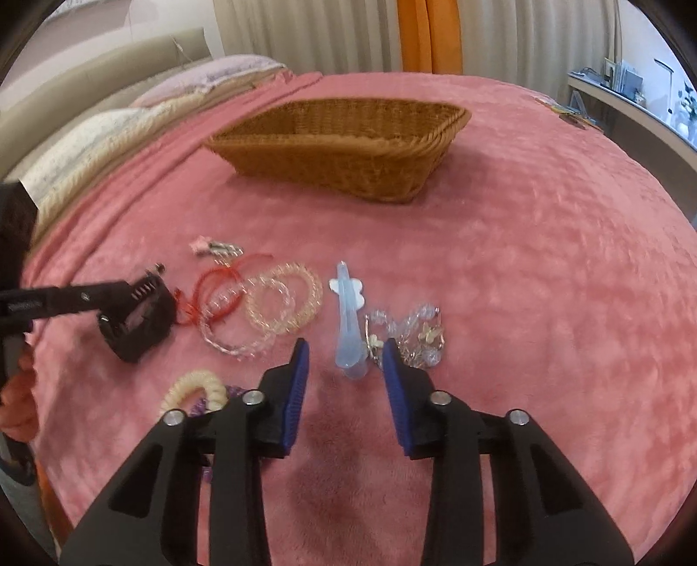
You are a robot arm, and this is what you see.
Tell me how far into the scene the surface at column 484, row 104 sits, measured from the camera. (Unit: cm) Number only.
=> 47.7
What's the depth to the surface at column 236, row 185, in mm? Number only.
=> 293
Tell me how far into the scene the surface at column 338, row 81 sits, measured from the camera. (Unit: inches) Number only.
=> 33.9
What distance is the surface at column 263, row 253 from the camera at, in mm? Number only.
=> 201
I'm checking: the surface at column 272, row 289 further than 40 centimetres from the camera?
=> nope
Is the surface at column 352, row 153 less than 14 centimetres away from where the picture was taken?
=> nope
